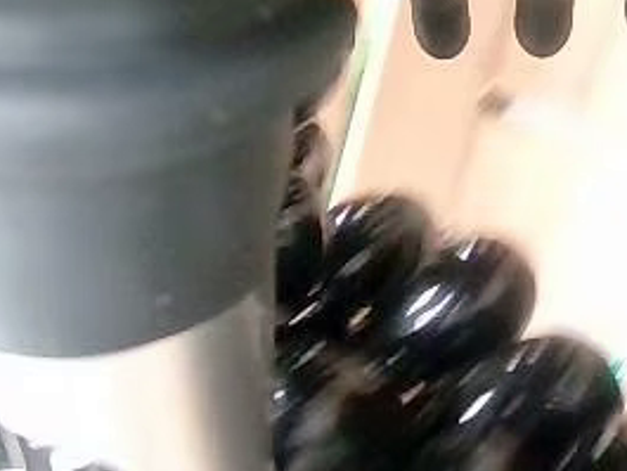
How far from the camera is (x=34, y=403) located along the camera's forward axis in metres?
0.075

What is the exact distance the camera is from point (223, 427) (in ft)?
0.257

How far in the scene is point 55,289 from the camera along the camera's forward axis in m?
0.066

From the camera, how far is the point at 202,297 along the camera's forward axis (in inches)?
2.71

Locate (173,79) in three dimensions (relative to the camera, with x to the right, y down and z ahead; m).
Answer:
(-0.009, -0.011, 0.053)

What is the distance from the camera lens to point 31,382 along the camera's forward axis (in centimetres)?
7.4

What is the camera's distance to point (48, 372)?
0.238ft

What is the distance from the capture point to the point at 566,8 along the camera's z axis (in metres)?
0.170

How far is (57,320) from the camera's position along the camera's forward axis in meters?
0.068

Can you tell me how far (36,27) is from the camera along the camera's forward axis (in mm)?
50

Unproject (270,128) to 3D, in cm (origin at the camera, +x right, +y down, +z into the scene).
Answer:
(-0.3, -0.8, 6.1)

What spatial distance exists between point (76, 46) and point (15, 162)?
0.40 inches

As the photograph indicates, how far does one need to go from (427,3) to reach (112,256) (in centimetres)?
12.4

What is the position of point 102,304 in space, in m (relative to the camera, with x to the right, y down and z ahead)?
(-0.017, 0.006, 0.067)
